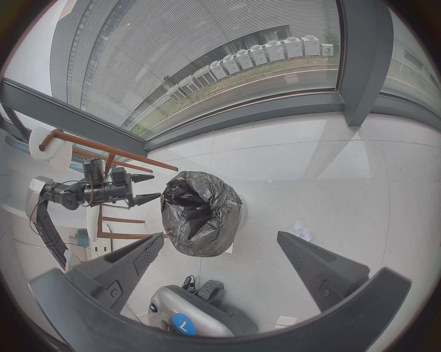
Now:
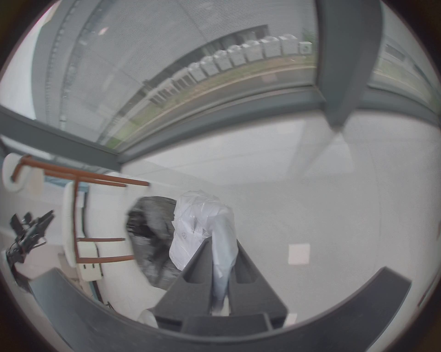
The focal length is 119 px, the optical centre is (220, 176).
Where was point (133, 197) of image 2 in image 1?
[160, 180]
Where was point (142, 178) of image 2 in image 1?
[170, 163]
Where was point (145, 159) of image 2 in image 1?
[173, 147]
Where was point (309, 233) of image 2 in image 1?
[326, 216]
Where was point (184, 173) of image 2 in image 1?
[214, 159]
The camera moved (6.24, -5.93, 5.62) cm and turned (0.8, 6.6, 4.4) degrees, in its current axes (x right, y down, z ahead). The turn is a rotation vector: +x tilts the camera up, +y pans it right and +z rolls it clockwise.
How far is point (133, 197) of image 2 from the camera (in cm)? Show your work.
Same point in image 1: (160, 180)
Lens distortion: too large to triangulate
Estimated depth ≈ 72.0 cm
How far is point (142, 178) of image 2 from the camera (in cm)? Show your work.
Same point in image 1: (170, 163)
Lens distortion: too large to triangulate
Estimated depth ≈ 71.0 cm
